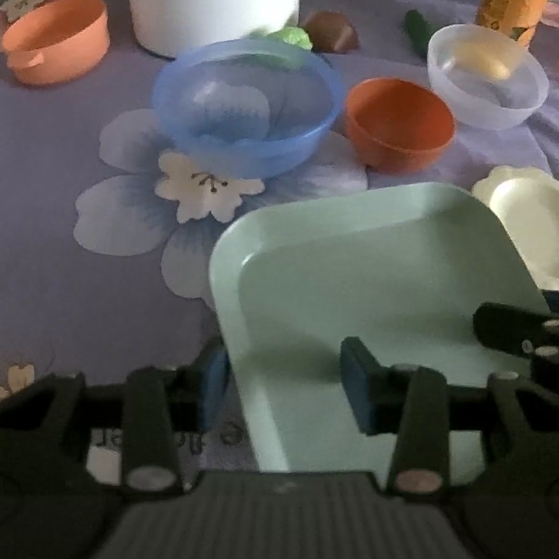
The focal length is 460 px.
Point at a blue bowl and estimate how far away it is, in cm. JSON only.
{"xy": [246, 107], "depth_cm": 29.5}
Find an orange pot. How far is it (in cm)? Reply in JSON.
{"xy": [72, 46], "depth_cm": 29.5}
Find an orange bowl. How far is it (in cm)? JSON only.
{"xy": [400, 126], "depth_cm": 27.3}
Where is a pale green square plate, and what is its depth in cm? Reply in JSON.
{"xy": [396, 267], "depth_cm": 18.9}
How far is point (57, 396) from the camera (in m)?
0.082
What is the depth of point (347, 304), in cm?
17.9
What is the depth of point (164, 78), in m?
0.245
